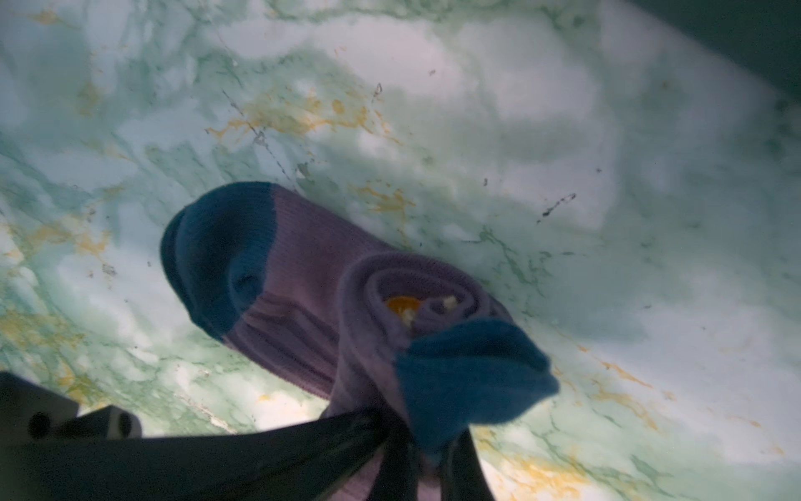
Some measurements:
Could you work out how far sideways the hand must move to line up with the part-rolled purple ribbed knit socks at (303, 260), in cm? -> Maybe 4.6 centimeters to the left.
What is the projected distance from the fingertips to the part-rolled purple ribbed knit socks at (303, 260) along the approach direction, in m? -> Approximately 0.037 meters.
